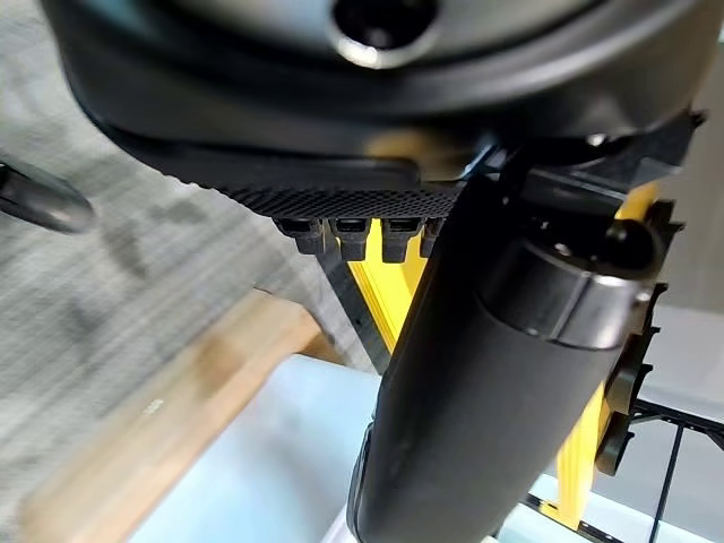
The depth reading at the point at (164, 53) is 1.8 inches.
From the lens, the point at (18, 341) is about 19.6 inches away.
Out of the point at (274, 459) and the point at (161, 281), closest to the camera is the point at (274, 459).
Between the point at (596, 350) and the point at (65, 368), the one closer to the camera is the point at (596, 350).
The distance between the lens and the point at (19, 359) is 19.7 inches.
